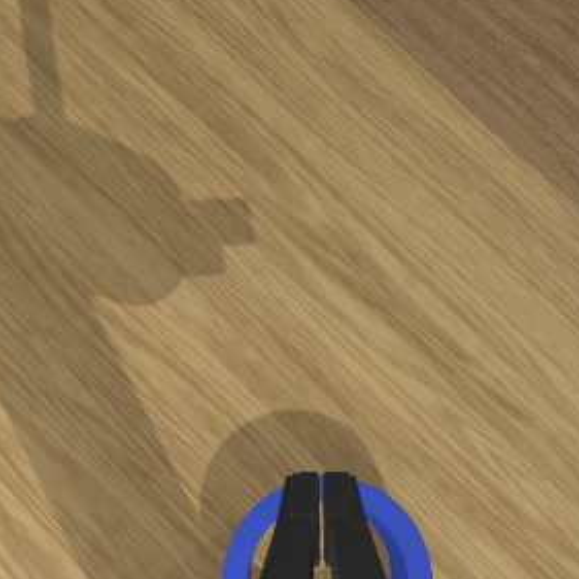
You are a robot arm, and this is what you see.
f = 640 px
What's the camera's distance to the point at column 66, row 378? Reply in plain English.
Approximately 363 millimetres.

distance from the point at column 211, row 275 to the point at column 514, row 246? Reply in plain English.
It's about 187 millimetres.

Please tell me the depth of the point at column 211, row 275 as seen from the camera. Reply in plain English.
Approximately 385 millimetres.

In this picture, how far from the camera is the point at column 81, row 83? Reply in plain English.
I'd say 425 millimetres.

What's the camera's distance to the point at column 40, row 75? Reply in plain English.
It's roughly 426 millimetres from the lens.

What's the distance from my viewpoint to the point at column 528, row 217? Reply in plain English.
403 millimetres, roughly.

